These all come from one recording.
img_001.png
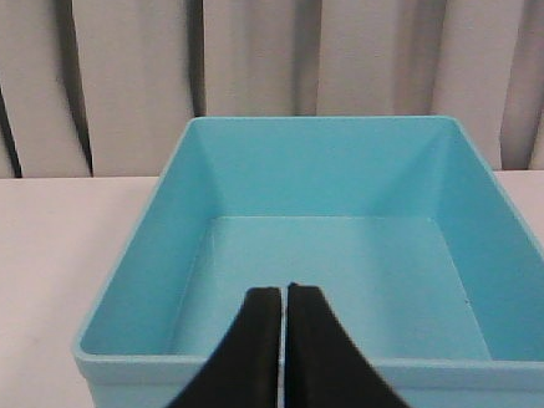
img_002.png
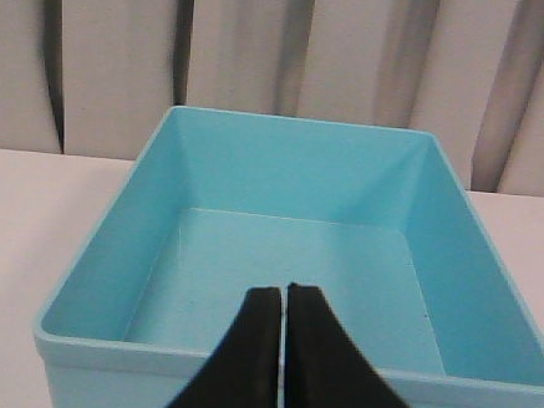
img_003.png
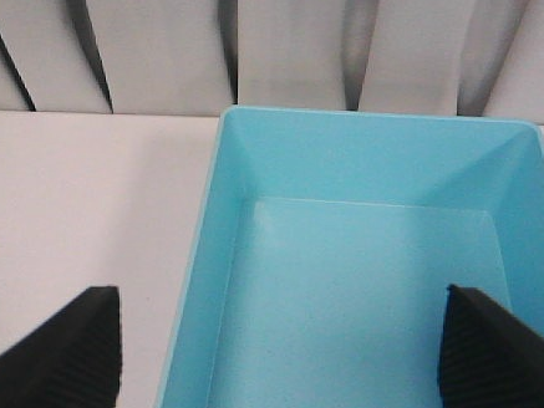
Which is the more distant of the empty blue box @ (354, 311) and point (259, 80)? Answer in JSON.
{"estimate": "point (259, 80)"}
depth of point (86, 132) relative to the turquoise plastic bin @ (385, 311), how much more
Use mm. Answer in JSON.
{"estimate_mm": 129}
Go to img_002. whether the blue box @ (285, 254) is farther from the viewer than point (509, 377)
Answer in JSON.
{"estimate": true}
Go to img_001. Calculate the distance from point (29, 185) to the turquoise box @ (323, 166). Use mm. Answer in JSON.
{"estimate_mm": 331}
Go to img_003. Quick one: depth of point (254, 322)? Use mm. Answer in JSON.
{"estimate_mm": 466}
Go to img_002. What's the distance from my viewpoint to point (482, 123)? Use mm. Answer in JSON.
{"estimate_mm": 663}
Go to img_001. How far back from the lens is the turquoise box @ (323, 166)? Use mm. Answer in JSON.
{"estimate_mm": 561}
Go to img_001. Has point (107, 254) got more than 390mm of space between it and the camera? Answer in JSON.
{"estimate": true}
